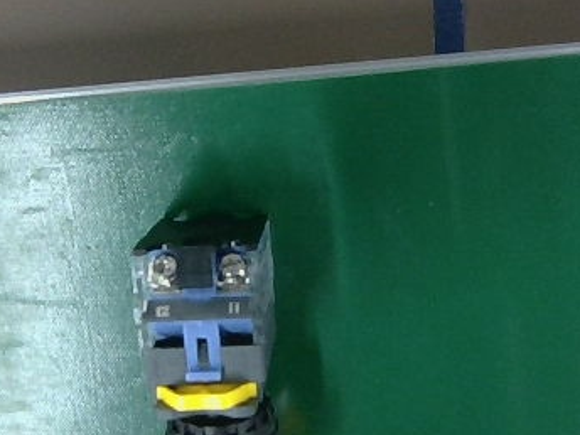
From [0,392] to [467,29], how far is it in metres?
0.18

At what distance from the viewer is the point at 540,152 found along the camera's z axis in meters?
0.20

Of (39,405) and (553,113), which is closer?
(553,113)

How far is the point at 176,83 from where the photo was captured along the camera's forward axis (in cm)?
20.6

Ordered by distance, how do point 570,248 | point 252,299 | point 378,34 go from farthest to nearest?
point 378,34, point 570,248, point 252,299

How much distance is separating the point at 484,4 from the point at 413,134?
0.265 feet

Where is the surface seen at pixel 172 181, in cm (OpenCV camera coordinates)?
(-3.1, -1.0, 21.2)

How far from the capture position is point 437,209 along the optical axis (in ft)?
0.69

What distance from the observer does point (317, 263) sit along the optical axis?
215 mm

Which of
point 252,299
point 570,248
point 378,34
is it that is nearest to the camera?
point 252,299

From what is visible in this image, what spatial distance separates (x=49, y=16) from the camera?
270mm

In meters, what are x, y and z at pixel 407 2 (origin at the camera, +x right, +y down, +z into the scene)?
(0.039, -0.072, 0.262)

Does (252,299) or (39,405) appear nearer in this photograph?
(252,299)

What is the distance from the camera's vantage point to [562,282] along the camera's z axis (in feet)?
0.70

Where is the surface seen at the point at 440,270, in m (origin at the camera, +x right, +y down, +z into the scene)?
(0.041, 0.015, 0.213)

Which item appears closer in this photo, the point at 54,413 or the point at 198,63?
the point at 54,413

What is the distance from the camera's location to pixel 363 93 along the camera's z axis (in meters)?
0.20

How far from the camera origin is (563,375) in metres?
0.22

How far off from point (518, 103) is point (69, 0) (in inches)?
6.11

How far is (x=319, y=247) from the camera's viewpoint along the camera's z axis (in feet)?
0.70

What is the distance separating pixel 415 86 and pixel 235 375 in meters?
0.09

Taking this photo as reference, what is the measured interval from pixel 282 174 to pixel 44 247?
6.8 cm

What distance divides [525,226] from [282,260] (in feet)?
0.22
